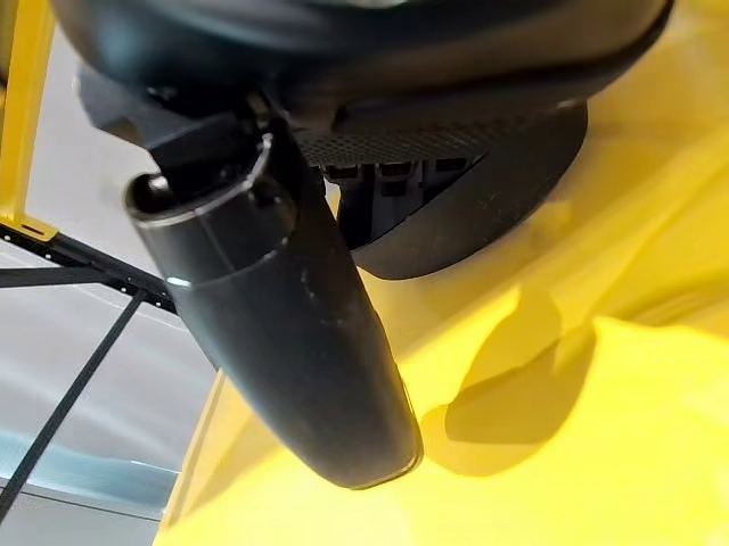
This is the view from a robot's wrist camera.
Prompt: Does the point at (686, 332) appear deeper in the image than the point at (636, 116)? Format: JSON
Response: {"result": false}

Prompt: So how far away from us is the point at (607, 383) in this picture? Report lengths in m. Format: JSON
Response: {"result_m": 0.109}

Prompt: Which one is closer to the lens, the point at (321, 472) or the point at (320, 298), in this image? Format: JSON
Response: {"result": "point at (320, 298)"}

